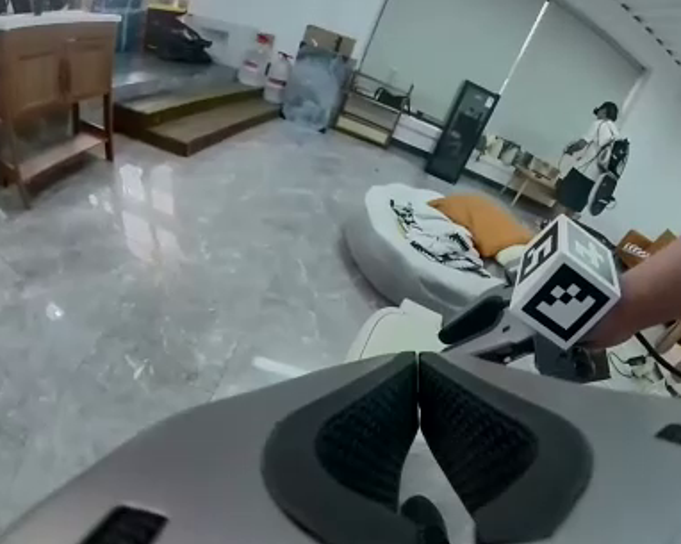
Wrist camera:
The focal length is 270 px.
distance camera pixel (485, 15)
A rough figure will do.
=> Approximately 188 cm.
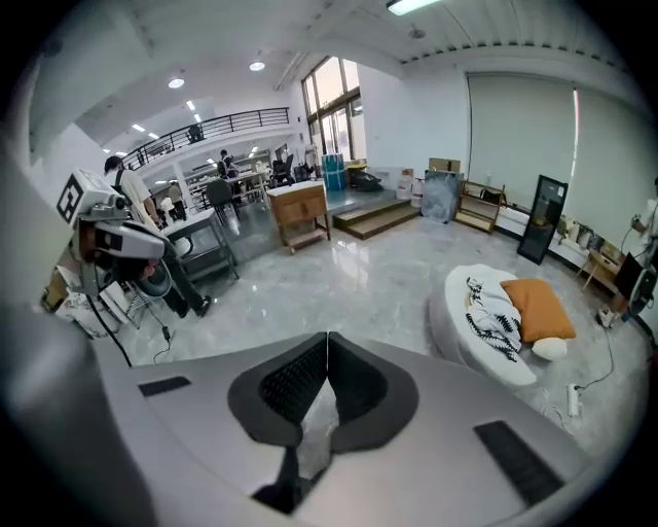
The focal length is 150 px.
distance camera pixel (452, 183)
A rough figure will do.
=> Approximately 181 cm.
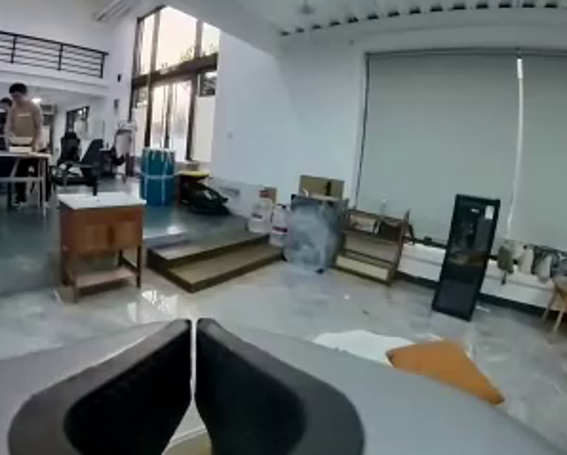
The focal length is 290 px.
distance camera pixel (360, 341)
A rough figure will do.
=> Approximately 168 cm.
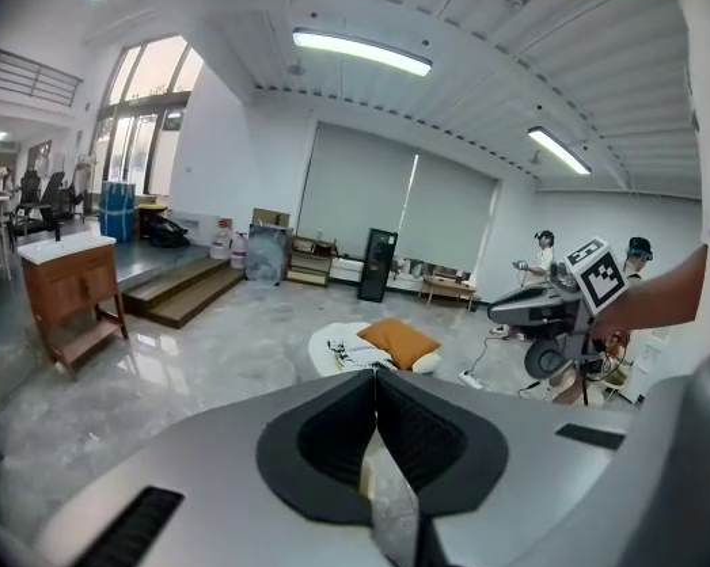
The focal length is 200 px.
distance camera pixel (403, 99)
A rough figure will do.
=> Approximately 215 cm.
